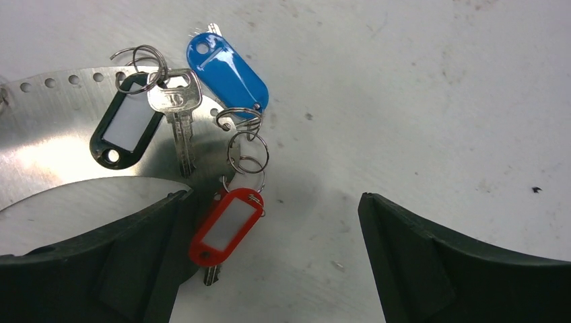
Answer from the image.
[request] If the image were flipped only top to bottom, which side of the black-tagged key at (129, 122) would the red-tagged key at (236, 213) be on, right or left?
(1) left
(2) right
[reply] (2)
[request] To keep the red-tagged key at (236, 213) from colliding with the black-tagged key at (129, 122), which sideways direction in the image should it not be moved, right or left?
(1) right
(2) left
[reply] (2)
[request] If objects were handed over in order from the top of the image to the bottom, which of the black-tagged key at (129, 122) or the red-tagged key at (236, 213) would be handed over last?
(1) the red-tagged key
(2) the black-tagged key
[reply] (1)
